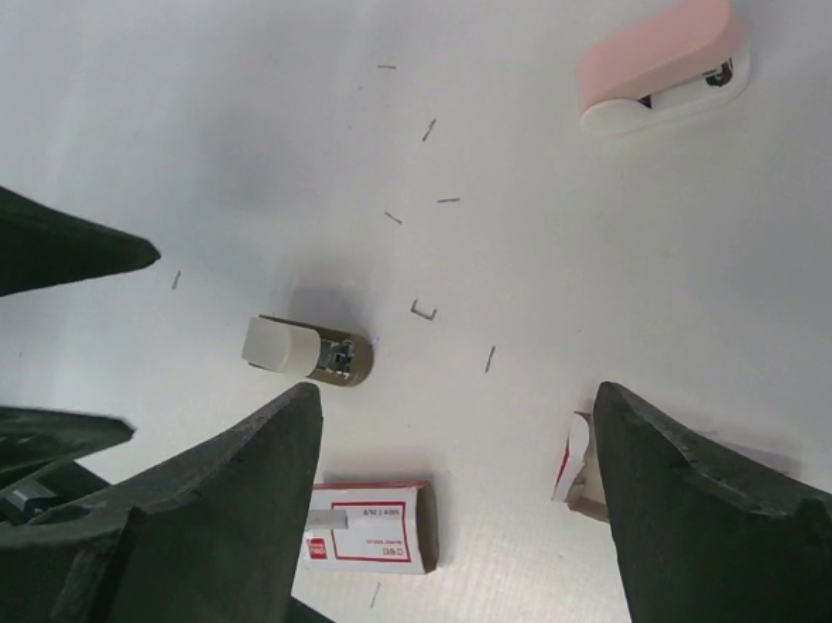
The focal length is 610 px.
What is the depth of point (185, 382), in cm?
36.8
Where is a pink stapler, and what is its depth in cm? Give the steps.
Pixel: (664, 69)
Edges: (578, 92), (743, 38)
Size in the image = sqrt((743 - 578)^2 + (92 - 38)^2) = 174 px
True size ≈ 6.0 cm
Distance from the camera = focal length * true size / size in the image = 610 * 6.0 / 174 = 21.0 cm
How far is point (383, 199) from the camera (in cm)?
31.5
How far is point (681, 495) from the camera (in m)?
0.092
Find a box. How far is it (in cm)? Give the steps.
Pixel: (373, 520)
Edges: (369, 483), (369, 571)
Size in the image = 571 - 483 = 88 px
True size ≈ 3.8 cm
Distance from the camera = focal length * true size / size in the image = 610 * 3.8 / 88 = 26.3 cm
